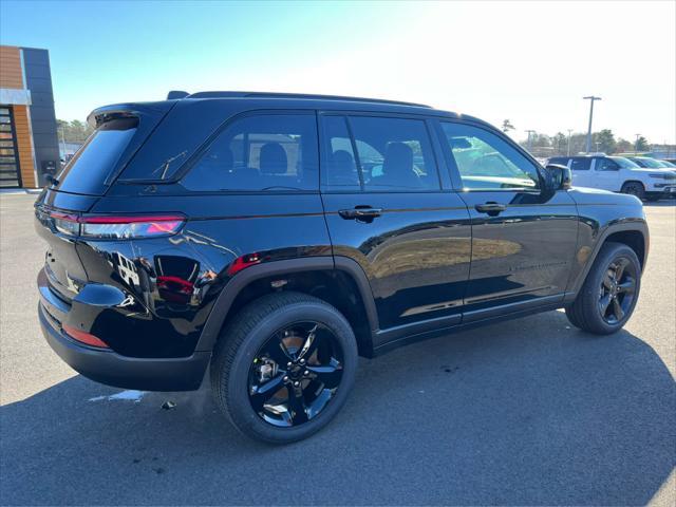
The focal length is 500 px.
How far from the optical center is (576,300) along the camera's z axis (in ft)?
14.4

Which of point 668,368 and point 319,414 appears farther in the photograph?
point 668,368

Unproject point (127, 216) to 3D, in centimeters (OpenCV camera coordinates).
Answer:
(-98, -17, 230)

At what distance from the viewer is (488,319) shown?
3703 millimetres

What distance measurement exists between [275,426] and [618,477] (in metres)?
1.80

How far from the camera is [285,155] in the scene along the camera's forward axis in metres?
2.83

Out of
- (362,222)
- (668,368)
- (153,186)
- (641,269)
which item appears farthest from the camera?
(641,269)

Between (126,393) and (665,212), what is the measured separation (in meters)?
16.4

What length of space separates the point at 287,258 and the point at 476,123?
1933mm

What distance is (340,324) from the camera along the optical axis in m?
2.88

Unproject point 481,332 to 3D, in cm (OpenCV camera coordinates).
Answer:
(133, 73, 462)

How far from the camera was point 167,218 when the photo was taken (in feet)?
7.68

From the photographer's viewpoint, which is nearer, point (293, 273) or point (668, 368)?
point (293, 273)

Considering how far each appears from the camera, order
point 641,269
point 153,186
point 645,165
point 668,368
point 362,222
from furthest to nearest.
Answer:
1. point 645,165
2. point 641,269
3. point 668,368
4. point 362,222
5. point 153,186

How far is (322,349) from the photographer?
9.70ft

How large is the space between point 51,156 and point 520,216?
24.8m

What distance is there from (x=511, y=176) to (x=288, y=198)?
6.52 feet

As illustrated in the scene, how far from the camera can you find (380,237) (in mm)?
2973

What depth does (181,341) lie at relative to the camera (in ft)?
8.09

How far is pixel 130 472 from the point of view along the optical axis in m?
2.58

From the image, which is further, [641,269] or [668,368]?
[641,269]

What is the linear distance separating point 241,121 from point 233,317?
3.46ft

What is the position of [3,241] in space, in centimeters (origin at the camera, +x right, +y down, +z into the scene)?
(-617, -22, 916)
